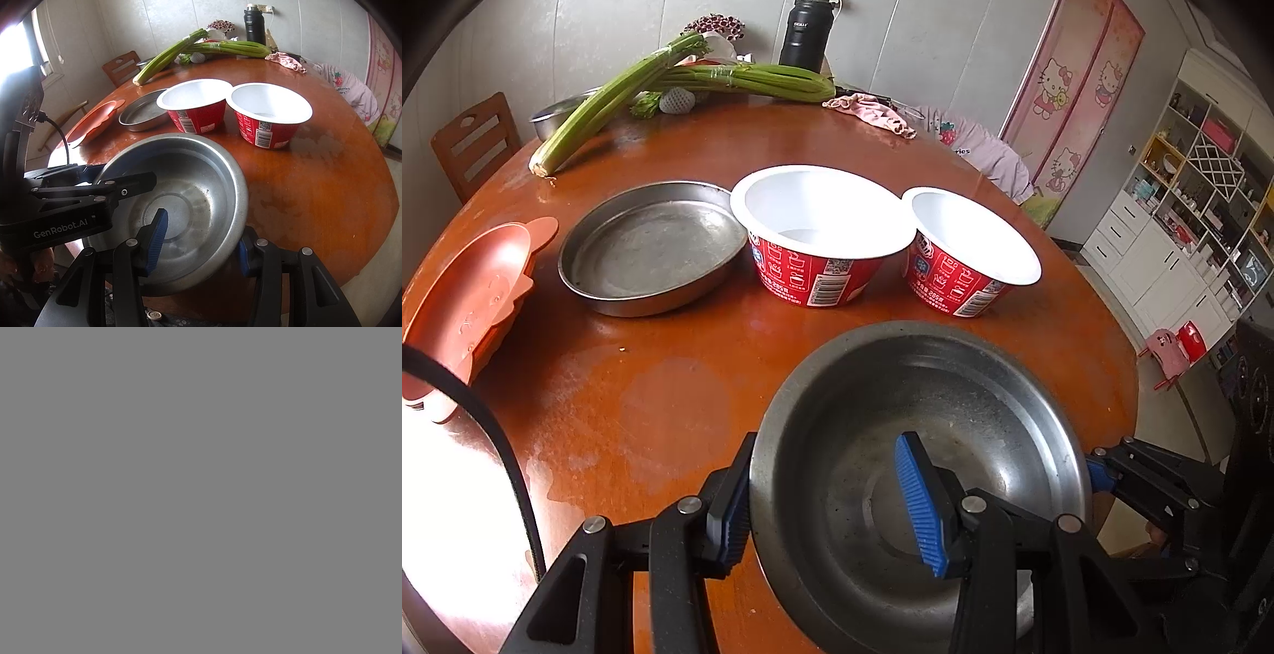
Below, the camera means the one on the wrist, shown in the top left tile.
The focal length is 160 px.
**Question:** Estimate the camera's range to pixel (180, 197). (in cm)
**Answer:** 15.0 centimetres

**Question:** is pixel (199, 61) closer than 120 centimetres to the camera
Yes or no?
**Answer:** yes

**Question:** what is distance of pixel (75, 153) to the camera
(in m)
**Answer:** 0.271 metres

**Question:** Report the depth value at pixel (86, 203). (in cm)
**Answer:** 6.3 centimetres

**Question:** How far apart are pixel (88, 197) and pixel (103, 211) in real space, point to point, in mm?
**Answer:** 14 millimetres

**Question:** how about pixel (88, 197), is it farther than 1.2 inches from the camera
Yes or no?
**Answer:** yes

